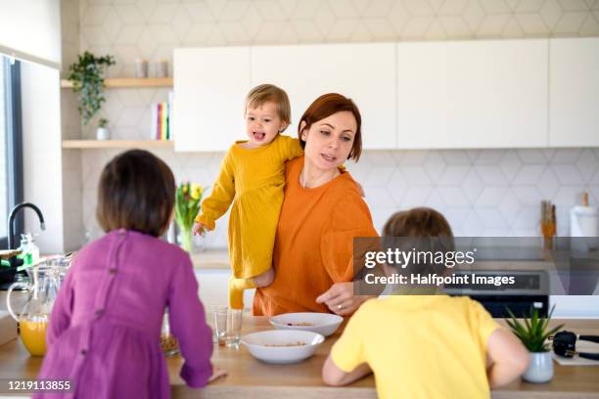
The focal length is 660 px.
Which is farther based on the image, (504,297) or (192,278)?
(504,297)

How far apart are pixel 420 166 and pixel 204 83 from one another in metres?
1.44

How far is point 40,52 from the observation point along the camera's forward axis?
3.86 metres

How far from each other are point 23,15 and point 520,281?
3.09m

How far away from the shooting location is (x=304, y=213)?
226cm

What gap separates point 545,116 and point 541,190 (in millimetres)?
614

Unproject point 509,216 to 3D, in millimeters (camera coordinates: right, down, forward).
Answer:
(1317, 107, 4164)

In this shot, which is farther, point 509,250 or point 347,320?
point 509,250

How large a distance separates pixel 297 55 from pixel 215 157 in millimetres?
928

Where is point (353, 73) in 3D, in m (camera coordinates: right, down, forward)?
(0.31, -0.71, 3.77)

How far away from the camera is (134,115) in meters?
4.36

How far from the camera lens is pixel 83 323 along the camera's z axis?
141cm

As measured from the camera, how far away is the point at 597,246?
3.88 metres

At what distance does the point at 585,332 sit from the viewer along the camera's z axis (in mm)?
2059

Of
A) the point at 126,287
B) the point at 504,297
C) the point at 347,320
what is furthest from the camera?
the point at 504,297

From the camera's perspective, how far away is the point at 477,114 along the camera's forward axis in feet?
12.2

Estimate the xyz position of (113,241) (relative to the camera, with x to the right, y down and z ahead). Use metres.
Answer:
(-0.41, 0.09, 1.46)

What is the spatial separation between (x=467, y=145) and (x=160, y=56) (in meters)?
2.03

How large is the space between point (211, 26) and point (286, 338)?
2866 millimetres

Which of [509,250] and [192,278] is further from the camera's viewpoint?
[509,250]

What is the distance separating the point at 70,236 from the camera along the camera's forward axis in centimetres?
426

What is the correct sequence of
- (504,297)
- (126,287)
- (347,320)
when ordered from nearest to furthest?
(126,287), (347,320), (504,297)

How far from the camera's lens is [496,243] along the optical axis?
4109mm
